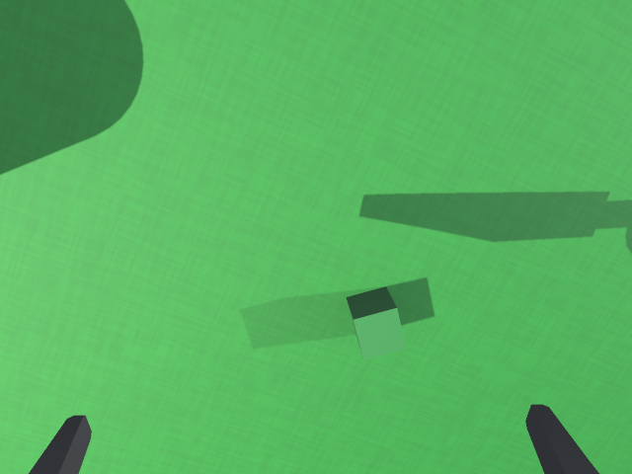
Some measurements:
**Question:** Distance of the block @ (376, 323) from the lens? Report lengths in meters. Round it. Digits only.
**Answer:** 0.21

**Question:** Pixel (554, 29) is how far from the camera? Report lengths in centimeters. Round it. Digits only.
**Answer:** 20

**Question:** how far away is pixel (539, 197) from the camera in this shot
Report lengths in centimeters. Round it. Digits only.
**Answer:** 22

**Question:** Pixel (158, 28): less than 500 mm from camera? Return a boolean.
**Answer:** true

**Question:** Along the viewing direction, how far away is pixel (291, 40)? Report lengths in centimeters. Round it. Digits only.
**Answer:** 19

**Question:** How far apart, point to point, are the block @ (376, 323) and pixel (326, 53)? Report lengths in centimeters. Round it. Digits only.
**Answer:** 11

